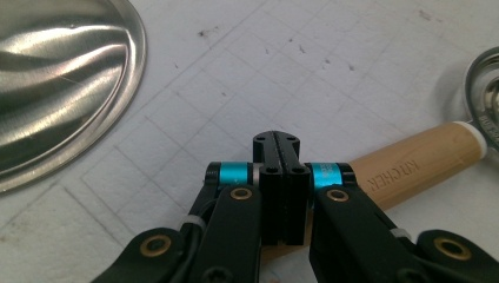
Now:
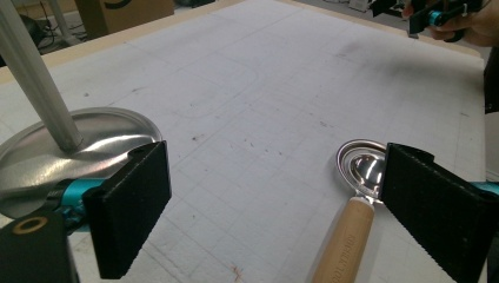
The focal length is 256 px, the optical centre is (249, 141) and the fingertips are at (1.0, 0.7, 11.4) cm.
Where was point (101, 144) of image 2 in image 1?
[34, 41]
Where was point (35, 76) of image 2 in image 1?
out of view
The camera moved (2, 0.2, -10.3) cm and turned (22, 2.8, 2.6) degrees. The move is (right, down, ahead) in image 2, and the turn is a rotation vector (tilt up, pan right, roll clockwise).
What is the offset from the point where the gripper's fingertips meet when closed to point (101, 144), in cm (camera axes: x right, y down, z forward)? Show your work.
In image 1: (34, 41)
Lens distortion: small
With the camera's turn undone = (34, 41) rotated by (-22, -2.8, -2.6) degrees = (25, 152)
Parallax in x = 25 - 101 = -76 px
Pixels from centre = 25 - 249 = -224 px
Depth = (focal length · move right - pixels from centre · move ahead) / parallax = (256 · 2 - (-224) · (-10.3)) / (-76) = (512 - 2307.2) / (-76) = -1795.2 / (-76) = 23.6 cm
Right of the camera = (x - centre x) · depth / focal length = (101 - 249) · 23.6 / 256 = -13.6 cm
Down from the camera = (y - centre y) · depth / focal length = (144 - 141) · 23.6 / 256 = 0.3 cm
From the fingertips = (right, down, depth) - fingertips = (-13.6, 0.3, 23.6) - (1.0, 0.7, 11.4) = (-14.6, -0.4, 12.2) cm
Between the fingers? no
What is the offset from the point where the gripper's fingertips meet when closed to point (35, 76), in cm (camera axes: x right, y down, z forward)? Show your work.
In image 1: out of view, so can't triangulate
Depth ≈ 17.7 cm
Right of the camera = (x - centre x) · depth / focal length = (35 - 249) · 17.7 / 256 = -14.8 cm
Down from the camera = (y - centre y) · depth / focal length = (76 - 141) · 17.7 / 256 = -4.5 cm
From the fingertips = (right, down, depth) - fingertips = (-14.8, -4.5, 17.7) - (1.0, 0.7, 11.4) = (-15.8, -5.2, 6.3) cm
Between the fingers? no
